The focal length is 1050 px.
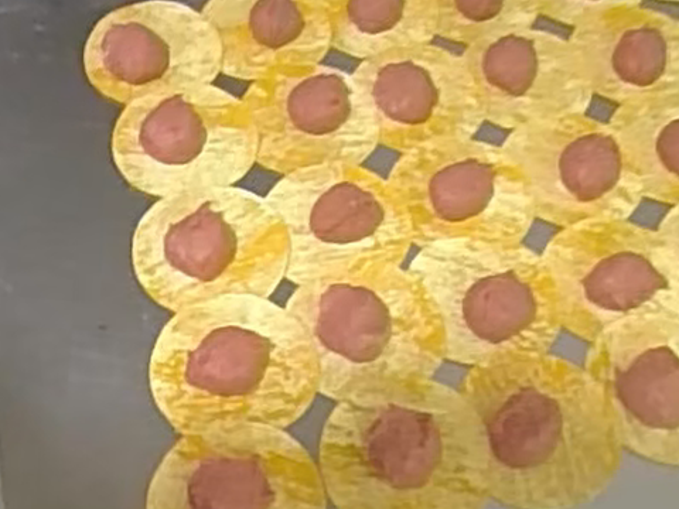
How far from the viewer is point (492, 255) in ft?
1.916

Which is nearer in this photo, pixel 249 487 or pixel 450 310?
pixel 249 487

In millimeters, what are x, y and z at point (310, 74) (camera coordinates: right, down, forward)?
(-18, -110, 639)

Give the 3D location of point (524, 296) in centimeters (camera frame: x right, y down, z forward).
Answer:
(9.6, 2.2, 55.5)

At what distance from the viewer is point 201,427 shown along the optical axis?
0.521 meters

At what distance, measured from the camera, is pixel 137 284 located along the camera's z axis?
1.853 feet

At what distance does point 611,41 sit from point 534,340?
0.218 metres

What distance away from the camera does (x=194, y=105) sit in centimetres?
62.1

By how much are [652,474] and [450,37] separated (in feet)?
0.973

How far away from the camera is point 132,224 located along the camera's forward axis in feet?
1.938

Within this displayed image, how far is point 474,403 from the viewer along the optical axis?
21.23 inches

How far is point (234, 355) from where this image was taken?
0.525 meters

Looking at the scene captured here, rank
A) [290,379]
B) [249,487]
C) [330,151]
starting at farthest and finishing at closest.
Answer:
1. [330,151]
2. [290,379]
3. [249,487]

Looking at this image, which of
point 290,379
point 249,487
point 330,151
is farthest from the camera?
point 330,151

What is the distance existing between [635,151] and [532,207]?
73 millimetres

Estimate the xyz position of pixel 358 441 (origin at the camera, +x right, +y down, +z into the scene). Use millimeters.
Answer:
(9, 93, 524)

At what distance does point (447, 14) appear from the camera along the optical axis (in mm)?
670

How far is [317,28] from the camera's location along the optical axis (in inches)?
26.01

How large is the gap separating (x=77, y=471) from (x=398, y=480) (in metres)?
0.155

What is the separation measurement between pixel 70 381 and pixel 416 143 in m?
0.242

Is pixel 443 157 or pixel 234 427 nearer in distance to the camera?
pixel 234 427

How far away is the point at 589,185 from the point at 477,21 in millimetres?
137
